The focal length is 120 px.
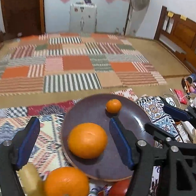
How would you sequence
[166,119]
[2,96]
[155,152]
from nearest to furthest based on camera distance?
[155,152], [166,119], [2,96]

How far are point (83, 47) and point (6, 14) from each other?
2.169 metres

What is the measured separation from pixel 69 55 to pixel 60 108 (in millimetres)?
446

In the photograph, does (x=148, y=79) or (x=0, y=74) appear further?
(x=148, y=79)

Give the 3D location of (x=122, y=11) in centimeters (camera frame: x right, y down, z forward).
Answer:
(49.6, -148.5, 171.6)

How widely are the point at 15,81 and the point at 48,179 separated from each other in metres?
0.600

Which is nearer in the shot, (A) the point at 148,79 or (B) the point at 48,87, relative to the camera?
(B) the point at 48,87

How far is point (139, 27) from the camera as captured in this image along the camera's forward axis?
172.4 cm

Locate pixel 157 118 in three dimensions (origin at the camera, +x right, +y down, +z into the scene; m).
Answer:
(0.164, 0.056, 0.302)

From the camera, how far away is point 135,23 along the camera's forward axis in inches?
68.28

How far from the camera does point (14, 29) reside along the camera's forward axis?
5.902 ft

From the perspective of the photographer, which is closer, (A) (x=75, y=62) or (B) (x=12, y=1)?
(A) (x=75, y=62)

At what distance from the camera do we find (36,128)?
94mm

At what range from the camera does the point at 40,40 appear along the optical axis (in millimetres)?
909

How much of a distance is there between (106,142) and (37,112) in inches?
14.77

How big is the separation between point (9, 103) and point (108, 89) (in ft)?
1.611

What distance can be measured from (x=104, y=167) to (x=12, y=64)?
0.796 metres

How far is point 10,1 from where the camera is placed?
1314 mm

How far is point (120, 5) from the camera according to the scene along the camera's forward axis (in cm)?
162.5

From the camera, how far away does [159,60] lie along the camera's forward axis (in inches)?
38.95

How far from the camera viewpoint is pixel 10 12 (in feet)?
4.870

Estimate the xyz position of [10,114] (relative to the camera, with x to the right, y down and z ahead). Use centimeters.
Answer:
(-37.1, 7.8, 42.2)

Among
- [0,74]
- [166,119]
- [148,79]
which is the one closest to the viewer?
[166,119]
